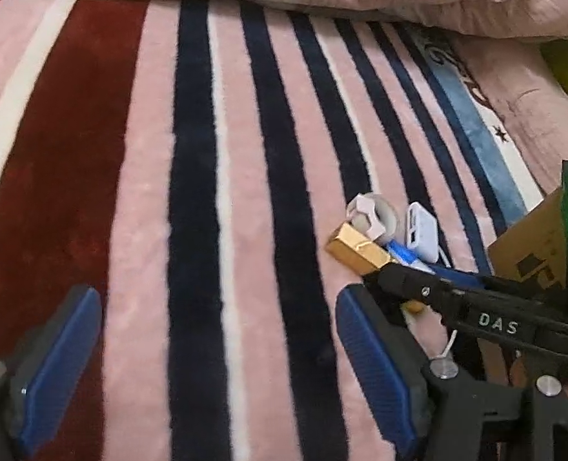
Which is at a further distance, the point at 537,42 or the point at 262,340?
the point at 537,42

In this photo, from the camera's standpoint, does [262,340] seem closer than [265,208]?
Yes

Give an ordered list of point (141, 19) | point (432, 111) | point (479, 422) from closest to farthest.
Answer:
point (479, 422) → point (141, 19) → point (432, 111)

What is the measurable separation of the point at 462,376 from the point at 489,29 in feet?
2.073

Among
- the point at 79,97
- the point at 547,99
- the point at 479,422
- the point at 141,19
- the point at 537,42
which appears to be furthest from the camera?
the point at 537,42

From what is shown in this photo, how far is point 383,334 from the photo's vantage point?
10.3 centimetres

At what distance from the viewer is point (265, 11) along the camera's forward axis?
1.362 feet

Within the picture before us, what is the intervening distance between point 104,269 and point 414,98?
1.323 feet

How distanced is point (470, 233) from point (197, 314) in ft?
0.896

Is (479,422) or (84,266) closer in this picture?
(479,422)

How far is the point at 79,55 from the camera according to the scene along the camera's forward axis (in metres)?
0.256

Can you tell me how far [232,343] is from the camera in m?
0.207

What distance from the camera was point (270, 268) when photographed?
0.794 ft

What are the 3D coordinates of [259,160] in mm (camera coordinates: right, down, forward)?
(-17, -51, 282)

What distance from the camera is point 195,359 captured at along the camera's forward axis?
0.192 m

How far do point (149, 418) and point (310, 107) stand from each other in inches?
11.05

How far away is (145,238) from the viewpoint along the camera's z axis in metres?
0.212

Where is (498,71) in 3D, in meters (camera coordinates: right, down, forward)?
(0.358, -0.238, 0.536)

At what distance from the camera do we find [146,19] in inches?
12.41

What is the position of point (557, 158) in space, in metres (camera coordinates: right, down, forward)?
(0.398, -0.086, 0.464)

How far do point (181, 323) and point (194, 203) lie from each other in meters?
0.078

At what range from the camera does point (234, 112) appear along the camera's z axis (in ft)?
0.976

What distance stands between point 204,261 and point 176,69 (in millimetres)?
170
